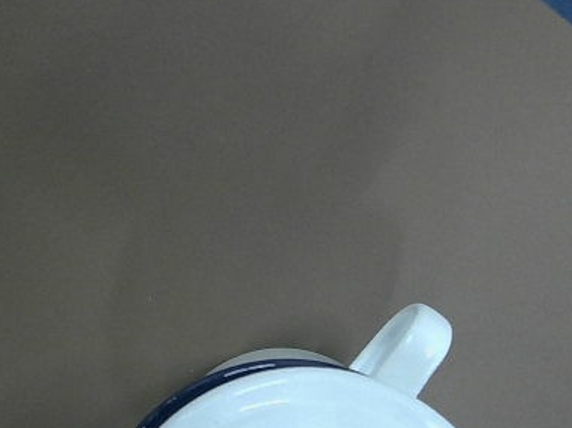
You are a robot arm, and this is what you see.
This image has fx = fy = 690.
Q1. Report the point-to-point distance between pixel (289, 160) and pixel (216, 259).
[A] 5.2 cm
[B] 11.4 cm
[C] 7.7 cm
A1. [A] 5.2 cm

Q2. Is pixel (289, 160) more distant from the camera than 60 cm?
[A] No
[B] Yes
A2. [A] No

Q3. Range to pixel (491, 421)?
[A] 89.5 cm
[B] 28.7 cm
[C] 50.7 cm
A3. [B] 28.7 cm

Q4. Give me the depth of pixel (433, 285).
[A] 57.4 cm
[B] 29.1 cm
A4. [B] 29.1 cm

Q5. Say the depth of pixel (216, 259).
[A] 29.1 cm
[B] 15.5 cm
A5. [A] 29.1 cm

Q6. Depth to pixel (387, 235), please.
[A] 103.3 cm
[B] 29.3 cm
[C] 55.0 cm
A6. [B] 29.3 cm

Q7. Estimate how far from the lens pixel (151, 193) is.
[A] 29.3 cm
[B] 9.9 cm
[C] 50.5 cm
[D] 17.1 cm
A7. [A] 29.3 cm

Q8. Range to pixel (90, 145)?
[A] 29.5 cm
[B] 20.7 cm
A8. [A] 29.5 cm

